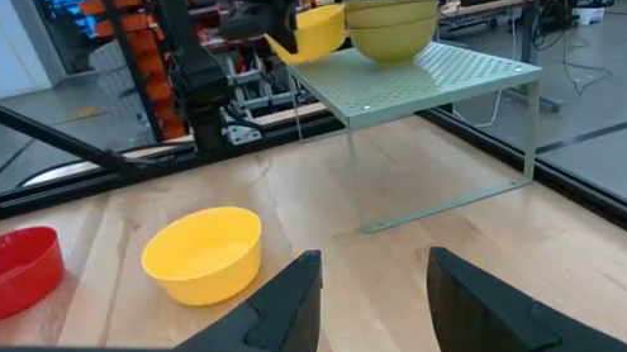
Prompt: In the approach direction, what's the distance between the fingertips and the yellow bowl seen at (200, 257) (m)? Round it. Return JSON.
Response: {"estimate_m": 0.30}

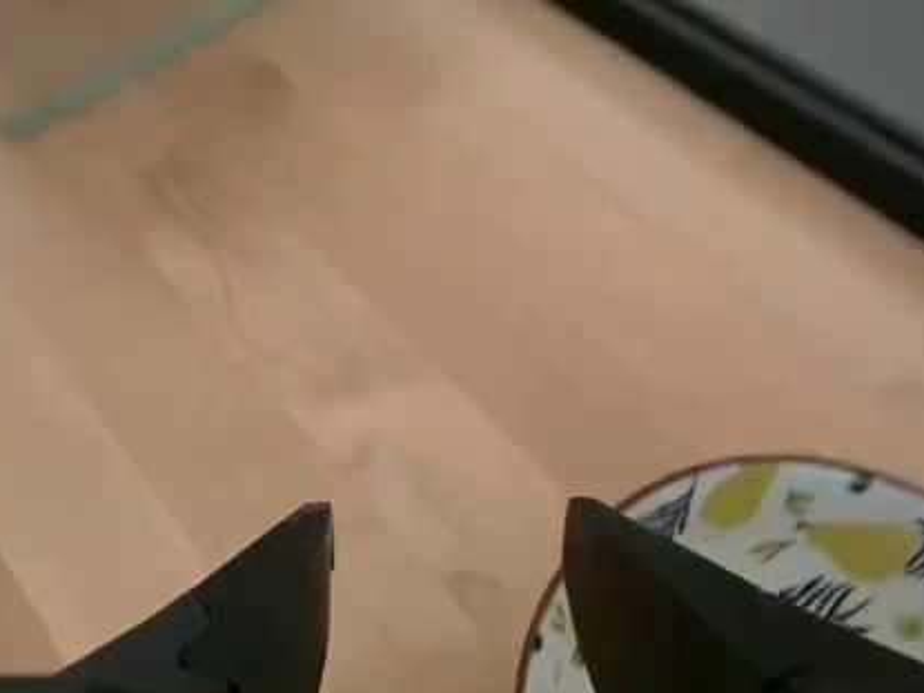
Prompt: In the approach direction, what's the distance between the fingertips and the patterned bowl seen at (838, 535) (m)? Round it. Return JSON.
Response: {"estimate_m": 0.05}

